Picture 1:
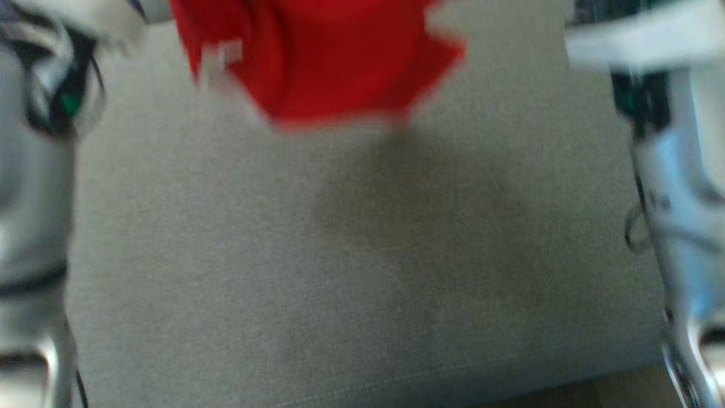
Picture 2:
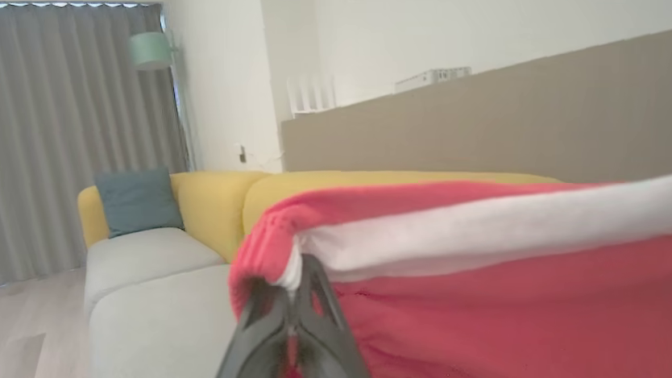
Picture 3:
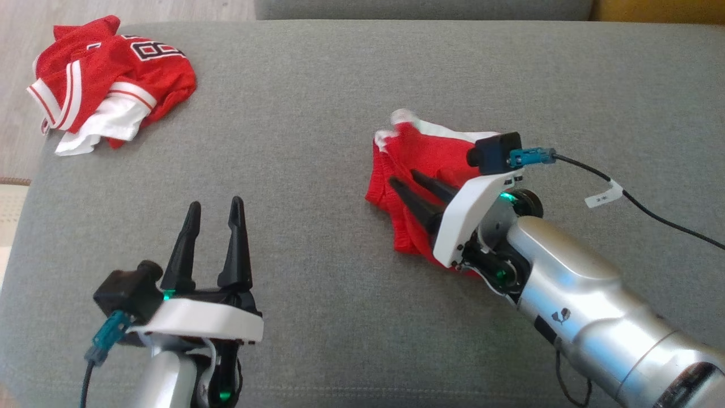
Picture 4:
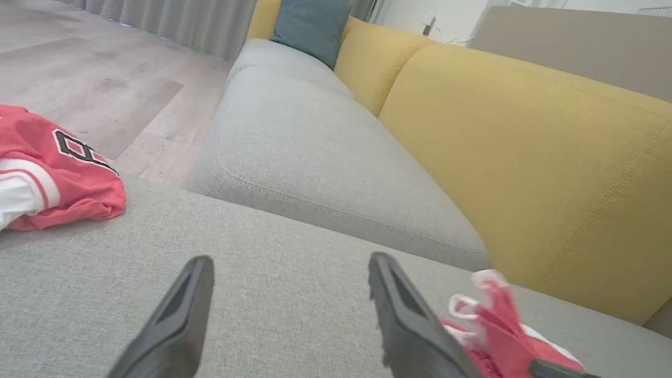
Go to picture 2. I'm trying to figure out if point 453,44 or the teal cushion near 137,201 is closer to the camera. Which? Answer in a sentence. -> Looking at point 453,44 and the teal cushion near 137,201, what sits nearer the lens is point 453,44.
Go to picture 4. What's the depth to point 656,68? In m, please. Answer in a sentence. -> The distance between the lens and point 656,68 is 1.02m.
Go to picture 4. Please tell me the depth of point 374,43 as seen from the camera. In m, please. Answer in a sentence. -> The camera sees point 374,43 at a depth of 2.11m.
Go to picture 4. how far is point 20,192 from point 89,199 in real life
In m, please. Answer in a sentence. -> Point 89,199 and point 20,192 are 0.05m apart.
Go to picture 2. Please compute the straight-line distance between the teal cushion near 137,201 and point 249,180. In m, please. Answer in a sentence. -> As the crow flies, the teal cushion near 137,201 to point 249,180 is 1.20m.
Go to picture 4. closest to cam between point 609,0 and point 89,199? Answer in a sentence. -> Of point 609,0 and point 89,199, the one in front from the camera's view is point 89,199.
